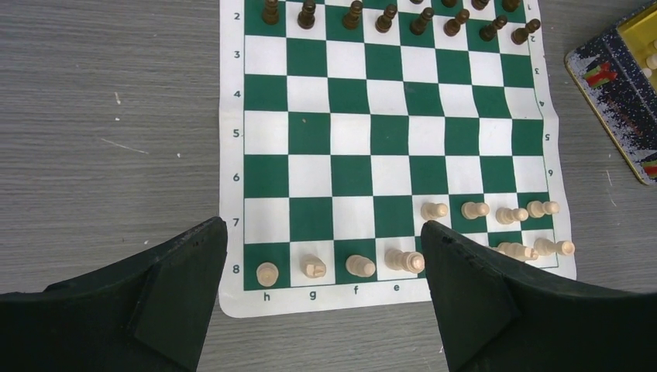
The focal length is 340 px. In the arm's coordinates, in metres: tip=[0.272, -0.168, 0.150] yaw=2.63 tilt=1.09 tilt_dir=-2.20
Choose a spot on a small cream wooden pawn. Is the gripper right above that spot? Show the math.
Small cream wooden pawn: at (361, 267)
Where the gripper would land: (290, 242)
Offset right in the picture ≈ 0.050 m
Offset up in the picture ≈ -0.020 m
Picture right, in the arm's axes = (cos(yaw), sin(yaw)) = (cos(2.63), sin(2.63)) = (-0.872, 0.490)
Picture up, in the arm's axes = (-sin(yaw), cos(yaw)) = (-0.490, -0.872)
Move = offset right × picture right + offset up × picture up = 0.050 × (-0.872, 0.490) + (-0.020) × (-0.490, -0.872) = (-0.034, 0.042) m
New position = tip + move = (0.272, -0.168) + (-0.034, 0.042) = (0.238, -0.126) m
Length of the move = √((-0.034)² + 0.042²) = 0.054 m
Lined up (within 0.02 m)? 0.054 ≥ 0.02, so no
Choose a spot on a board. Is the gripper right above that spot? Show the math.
Board: at (380, 123)
Where the gripper would land: (290, 242)
Offset right in the picture ≈ 0.079 m
Offset up in the picture ≈ 0.107 m
Picture right, in the arm's axes = (cos(yaw), sin(yaw)) = (cos(2.63), sin(2.63)) = (-0.872, 0.490)
Picture up, in the arm's axes = (-sin(yaw), cos(yaw)) = (-0.490, -0.872)
Move = offset right × picture right + offset up × picture up = 0.079 × (-0.872, 0.490) + 0.107 × (-0.490, -0.872) = (-0.121, -0.055) m
New position = tip + move = (0.272, -0.168) + (-0.121, -0.055) = (0.151, -0.223) m
Length of the move = √((-0.121)² + (-0.055)²) = 0.133 m
Lined up (within 0.02 m)? 0.133 ≥ 0.02, so no
